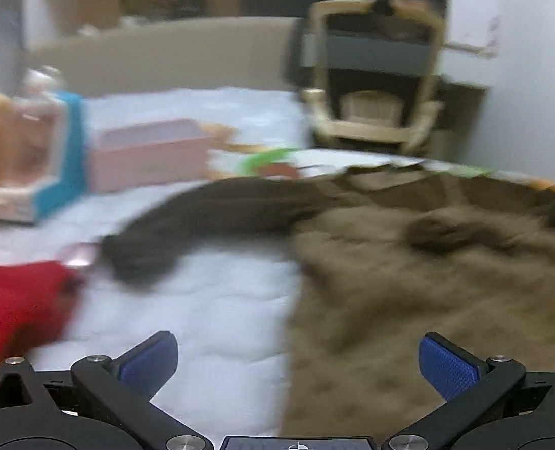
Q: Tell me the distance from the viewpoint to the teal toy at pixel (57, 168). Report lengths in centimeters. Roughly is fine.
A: ~46 centimeters
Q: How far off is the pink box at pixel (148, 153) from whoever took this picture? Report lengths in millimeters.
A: ~531 millimeters
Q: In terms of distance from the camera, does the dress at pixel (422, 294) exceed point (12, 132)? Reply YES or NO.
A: NO
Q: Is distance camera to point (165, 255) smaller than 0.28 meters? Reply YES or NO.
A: NO
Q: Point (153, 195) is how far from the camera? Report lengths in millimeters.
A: ~516 millimeters
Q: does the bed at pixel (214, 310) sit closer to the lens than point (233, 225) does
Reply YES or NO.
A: YES
